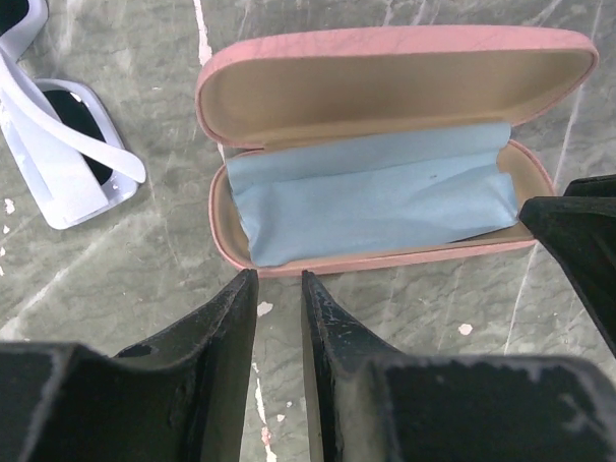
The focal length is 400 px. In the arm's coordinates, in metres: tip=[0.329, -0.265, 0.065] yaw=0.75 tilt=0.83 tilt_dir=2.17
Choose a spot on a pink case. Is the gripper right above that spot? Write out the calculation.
Pink case: pixel (292, 91)
Going straight down, the gripper lands at: (290, 272)
Error right in the image ≈ -0.001 m
Error up in the image ≈ 0.072 m
Image right, in the arm's axes = (cos(yaw), sin(yaw)) = (cos(0.75), sin(0.75)) = (0.732, 0.682)
Image up, in the arm's axes = (-sin(yaw), cos(yaw)) = (-0.682, 0.732)
Move = error right × image right + error up × image up = -0.001 × (0.732, 0.682) + 0.072 × (-0.682, 0.732) = (-0.050, 0.052) m
Target = tip + move = (0.329, -0.265) + (-0.050, 0.052) = (0.279, -0.213) m
Distance to move = √((-0.050)² + 0.052²) = 0.072 m
Lined up (within 0.02 m)? 0.072 ≥ 0.02, so no
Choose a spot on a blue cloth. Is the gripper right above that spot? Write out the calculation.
Blue cloth: pixel (384, 192)
Going straight down, the gripper lands at: (290, 272)
Error right in the image ≈ 0.047 m
Error up in the image ≈ 0.036 m
Image right, in the arm's axes = (cos(yaw), sin(yaw)) = (cos(0.75), sin(0.75)) = (0.732, 0.682)
Image up, in the arm's axes = (-sin(yaw), cos(yaw)) = (-0.682, 0.732)
Move = error right × image right + error up × image up = 0.047 × (0.732, 0.682) + 0.036 × (-0.682, 0.732) = (0.010, 0.058) m
Target = tip + move = (0.329, -0.265) + (0.010, 0.058) = (0.339, -0.207) m
Distance to move = √(0.010² + 0.058²) = 0.059 m
Lined up (within 0.02 m)? 0.059 ≥ 0.02, so no
